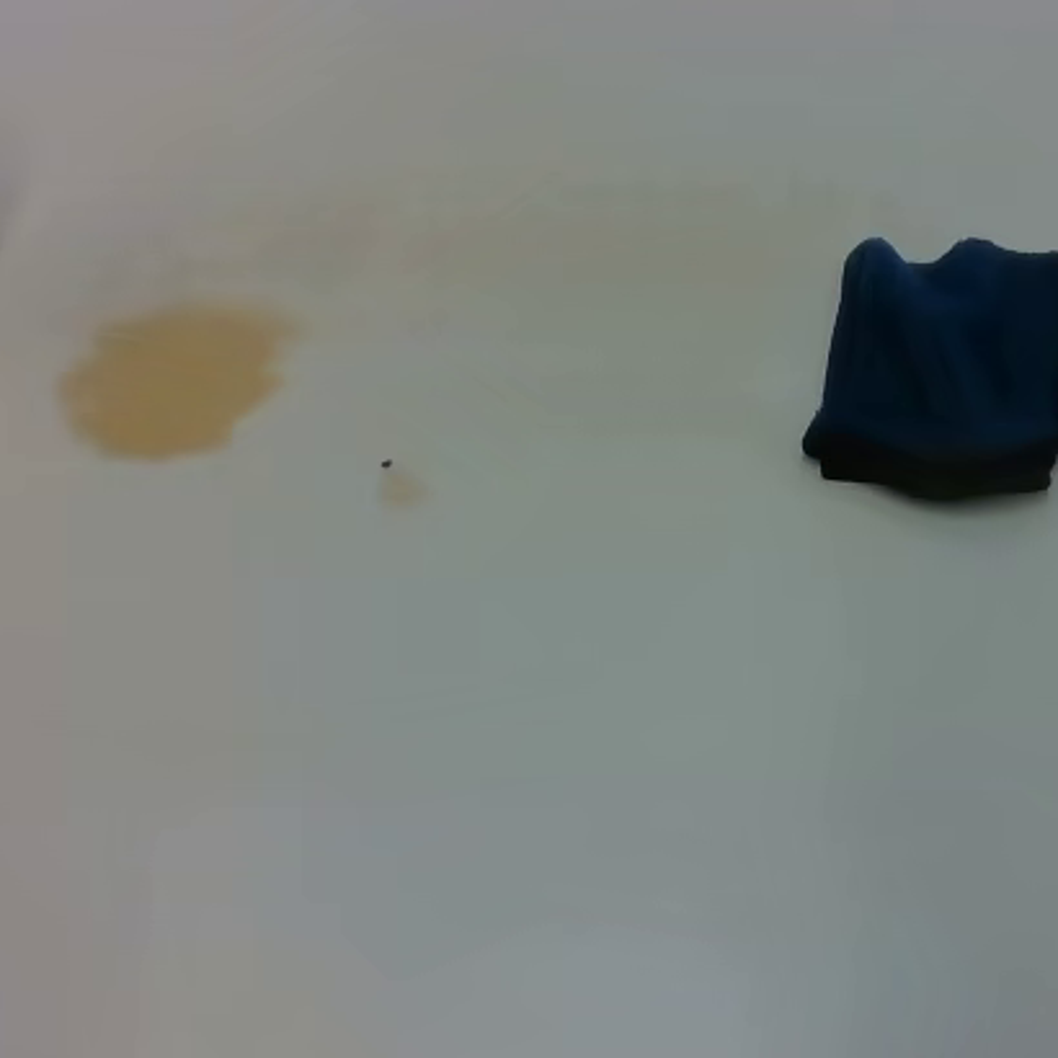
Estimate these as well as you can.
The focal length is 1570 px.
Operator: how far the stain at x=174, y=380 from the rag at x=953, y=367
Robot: 30.5 centimeters.
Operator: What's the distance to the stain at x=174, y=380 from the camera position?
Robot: 62.5 centimeters.
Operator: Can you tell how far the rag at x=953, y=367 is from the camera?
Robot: 59.7 centimeters.
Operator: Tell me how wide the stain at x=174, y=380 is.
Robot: 8.5 centimeters.
